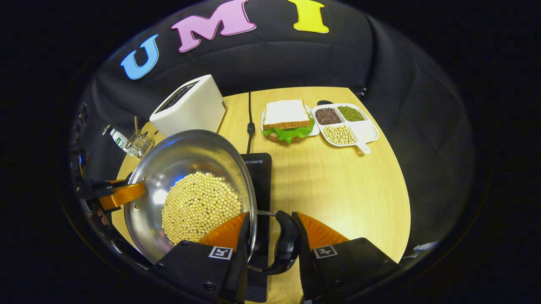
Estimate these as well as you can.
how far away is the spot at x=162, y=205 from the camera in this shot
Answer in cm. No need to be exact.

18cm

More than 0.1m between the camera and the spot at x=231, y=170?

yes

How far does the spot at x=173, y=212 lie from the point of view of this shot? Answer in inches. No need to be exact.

7in

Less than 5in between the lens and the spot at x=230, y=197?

no

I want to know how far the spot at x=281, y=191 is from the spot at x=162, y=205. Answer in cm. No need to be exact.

24cm

